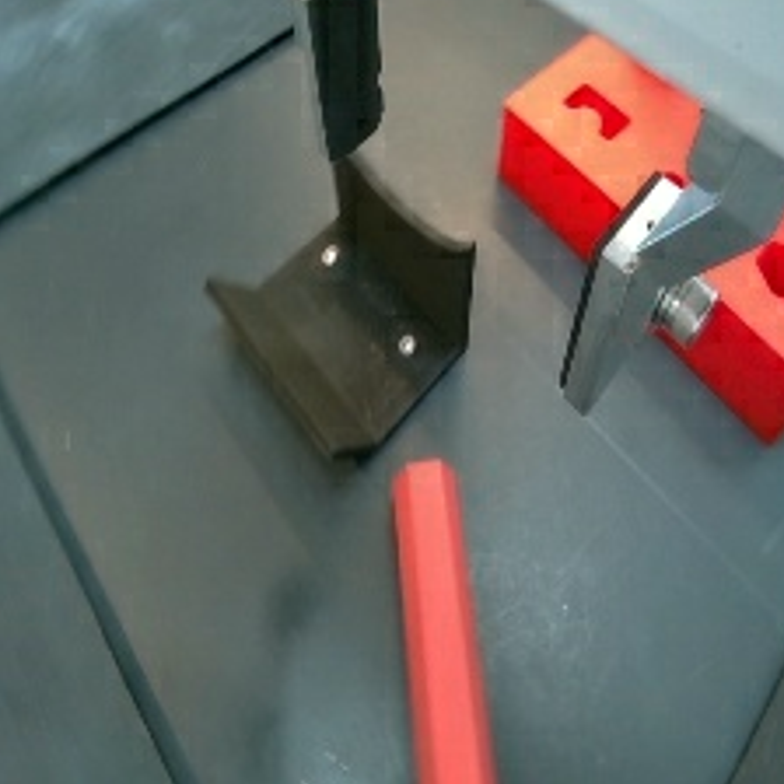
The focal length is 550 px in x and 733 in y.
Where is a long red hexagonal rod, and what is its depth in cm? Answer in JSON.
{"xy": [453, 726], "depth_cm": 23.1}
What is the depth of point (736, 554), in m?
0.292
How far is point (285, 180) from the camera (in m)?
0.412
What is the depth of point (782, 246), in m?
0.323
